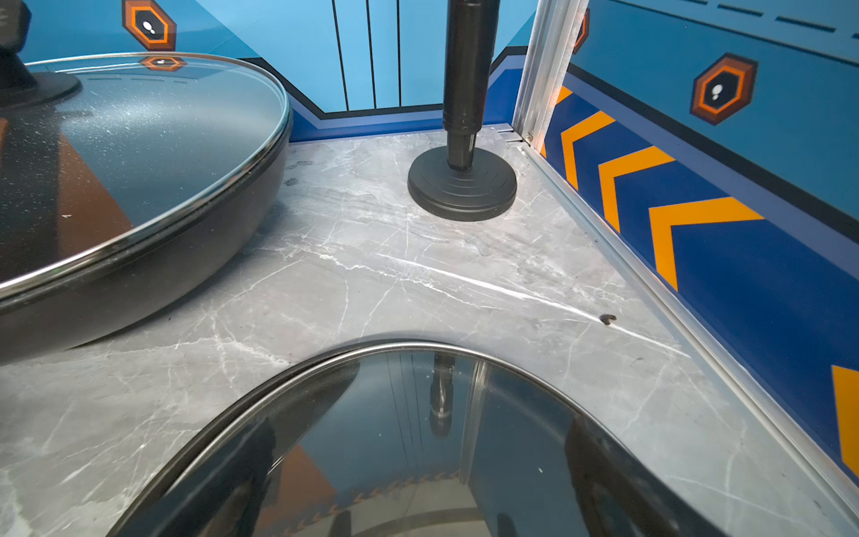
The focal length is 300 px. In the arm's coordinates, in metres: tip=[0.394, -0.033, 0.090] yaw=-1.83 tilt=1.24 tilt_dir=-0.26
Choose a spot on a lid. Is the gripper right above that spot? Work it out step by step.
Lid: pixel (413, 437)
Going straight down, the gripper lands at: (418, 486)
Offset right in the image ~ -0.003 m
Offset up in the image ~ 0.020 m
Image right, in the arm's axes = (cos(yaw), sin(yaw)) = (cos(-1.83), sin(-1.83)) = (-0.256, -0.967)
Image up, in the arm's axes = (-sin(yaw), cos(yaw)) = (0.967, -0.256)
Move = offset right * image right + offset up * image up = -0.003 * (-0.256, -0.967) + 0.020 * (0.967, -0.256) = (0.020, -0.002) m
Goal = tip + move = (0.394, -0.033) + (0.020, -0.002) = (0.414, -0.035) m
Length of the move = sqrt(0.020**2 + (-0.002)**2) = 0.02010 m
Lined up (within 0.02 m)? 0.02010 >= 0.02, so no
